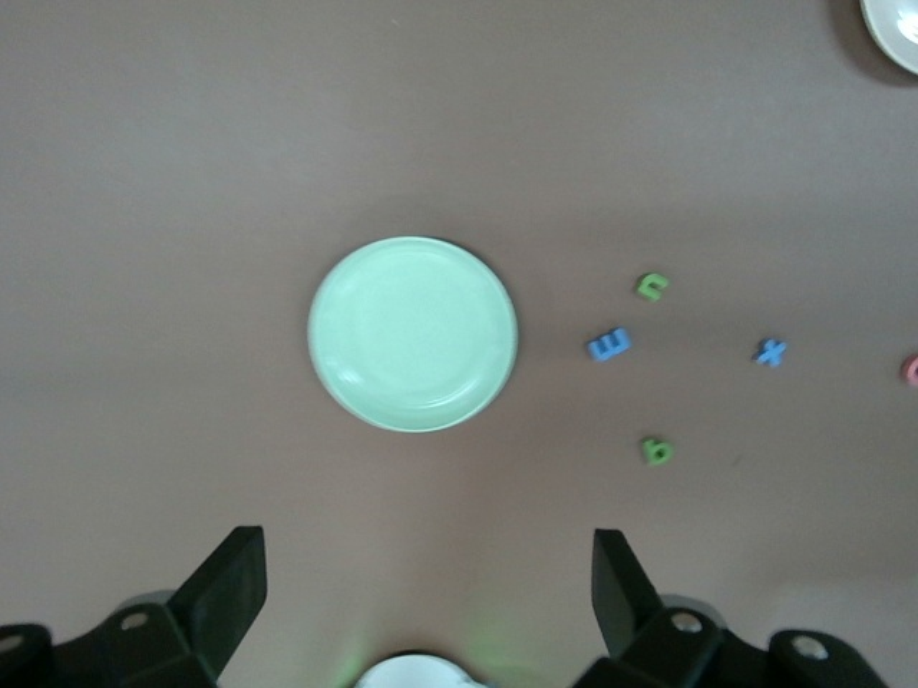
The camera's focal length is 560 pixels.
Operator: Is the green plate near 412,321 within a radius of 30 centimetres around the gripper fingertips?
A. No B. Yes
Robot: A
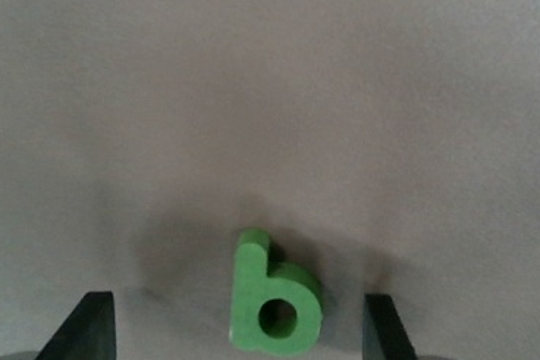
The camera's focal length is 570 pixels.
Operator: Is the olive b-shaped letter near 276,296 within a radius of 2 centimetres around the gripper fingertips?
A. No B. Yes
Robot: A
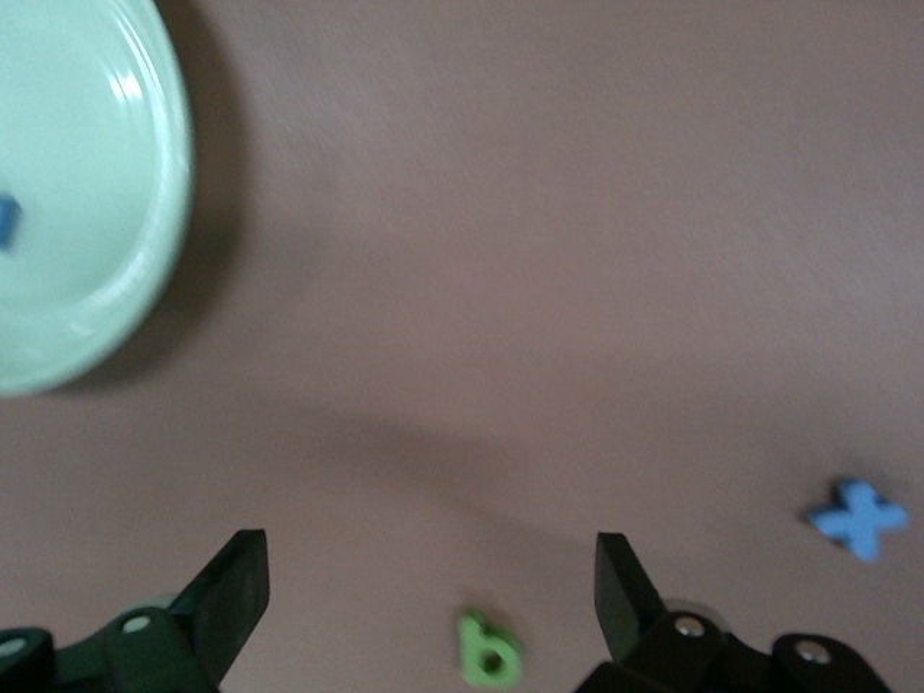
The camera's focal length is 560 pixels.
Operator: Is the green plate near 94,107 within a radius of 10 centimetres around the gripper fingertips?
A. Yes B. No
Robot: B
